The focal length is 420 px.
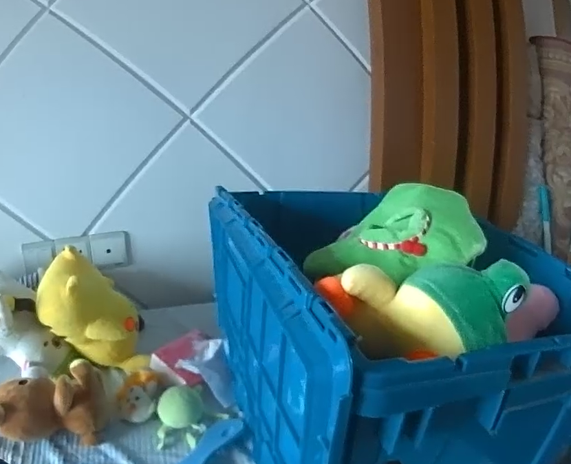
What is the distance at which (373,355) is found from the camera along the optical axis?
306mm

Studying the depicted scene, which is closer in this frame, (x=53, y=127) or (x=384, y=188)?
(x=53, y=127)

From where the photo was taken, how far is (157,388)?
0.59 meters

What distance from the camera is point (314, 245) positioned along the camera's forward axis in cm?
80.2

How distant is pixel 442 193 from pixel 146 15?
2.355 feet

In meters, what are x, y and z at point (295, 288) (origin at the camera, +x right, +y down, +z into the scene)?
(0.008, 0.043, 0.326)

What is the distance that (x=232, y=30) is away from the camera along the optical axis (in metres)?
0.90

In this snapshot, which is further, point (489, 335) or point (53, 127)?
point (53, 127)

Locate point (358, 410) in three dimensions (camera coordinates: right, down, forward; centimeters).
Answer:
(4.6, 10.1, 23.2)

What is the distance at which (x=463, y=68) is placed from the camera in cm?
97.4

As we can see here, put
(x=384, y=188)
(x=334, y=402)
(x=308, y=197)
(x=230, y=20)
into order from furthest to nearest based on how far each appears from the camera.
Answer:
1. (x=384, y=188)
2. (x=230, y=20)
3. (x=308, y=197)
4. (x=334, y=402)

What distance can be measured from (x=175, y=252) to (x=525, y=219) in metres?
1.01

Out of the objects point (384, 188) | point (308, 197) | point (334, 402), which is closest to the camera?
point (334, 402)

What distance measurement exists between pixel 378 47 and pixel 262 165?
410mm

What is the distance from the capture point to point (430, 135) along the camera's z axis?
38.54 inches

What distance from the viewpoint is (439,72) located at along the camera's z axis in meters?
0.93

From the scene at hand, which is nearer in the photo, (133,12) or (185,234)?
(133,12)

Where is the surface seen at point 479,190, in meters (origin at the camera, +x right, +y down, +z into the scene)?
(0.520, -0.135, 1.055)

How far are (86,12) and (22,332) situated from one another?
689mm

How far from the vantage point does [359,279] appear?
32.2cm

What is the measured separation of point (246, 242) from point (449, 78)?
30.07 inches

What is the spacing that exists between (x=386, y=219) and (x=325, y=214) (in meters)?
0.29

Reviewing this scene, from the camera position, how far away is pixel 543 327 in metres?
0.43
